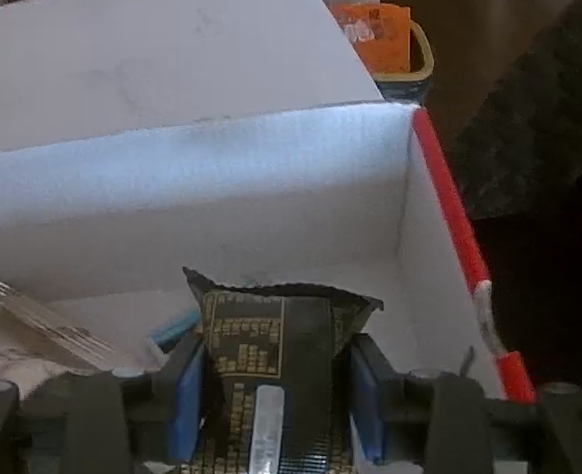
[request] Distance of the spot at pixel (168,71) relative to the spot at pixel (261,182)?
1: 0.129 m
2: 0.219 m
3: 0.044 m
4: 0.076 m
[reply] 2: 0.219 m
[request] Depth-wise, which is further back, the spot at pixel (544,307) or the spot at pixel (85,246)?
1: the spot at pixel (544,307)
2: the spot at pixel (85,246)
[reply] 1: the spot at pixel (544,307)
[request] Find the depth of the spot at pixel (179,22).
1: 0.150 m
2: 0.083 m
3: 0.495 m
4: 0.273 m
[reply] 3: 0.495 m
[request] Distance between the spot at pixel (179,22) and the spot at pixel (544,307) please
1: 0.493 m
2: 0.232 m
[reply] 1: 0.493 m
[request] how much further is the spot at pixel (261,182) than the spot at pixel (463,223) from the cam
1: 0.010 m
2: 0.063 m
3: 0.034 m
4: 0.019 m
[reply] 2: 0.063 m
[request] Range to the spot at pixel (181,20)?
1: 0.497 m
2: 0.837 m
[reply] 1: 0.497 m
